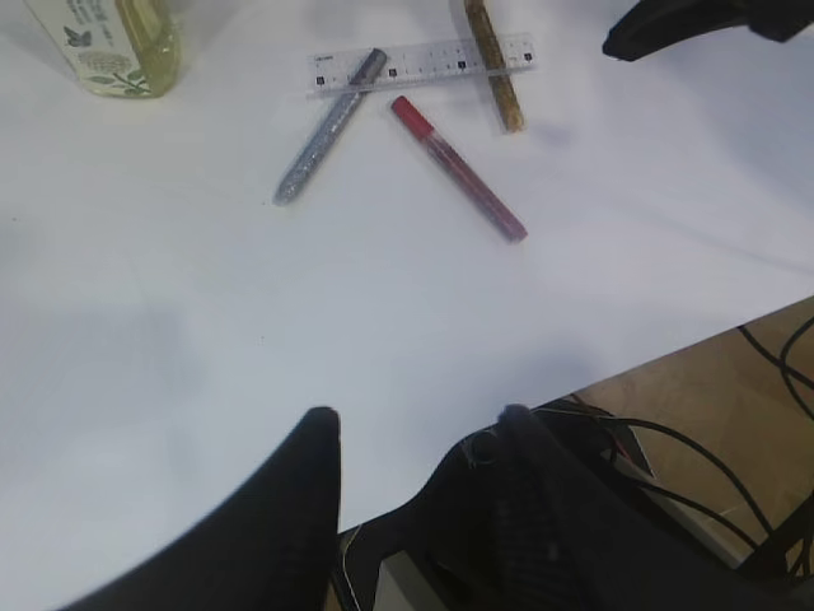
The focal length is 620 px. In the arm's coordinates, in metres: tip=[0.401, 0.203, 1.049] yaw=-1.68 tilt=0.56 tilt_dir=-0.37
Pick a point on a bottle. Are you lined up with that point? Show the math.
Bottle: at (108, 43)
Where the gripper would land: (342, 409)
Error right in the picture: about -0.137 m
Error up in the picture: about 0.199 m
Picture right, in the arm's axes = (cos(yaw), sin(yaw)) = (cos(-1.68), sin(-1.68)) = (-0.109, -0.994)
Picture up, in the arm's axes = (-sin(yaw), cos(yaw)) = (0.994, -0.109)
Move = error right * picture right + error up * picture up = -0.137 * (-0.109, -0.994) + 0.199 * (0.994, -0.109) = (0.213, 0.114) m
Goal = tip + move = (0.401, 0.203) + (0.213, 0.114) = (0.614, 0.317) m
Length of the move = sqrt(0.213^2 + 0.114^2) = 0.242 m
Lined up (within 0.02 m)? 0.242 >= 0.02, so no
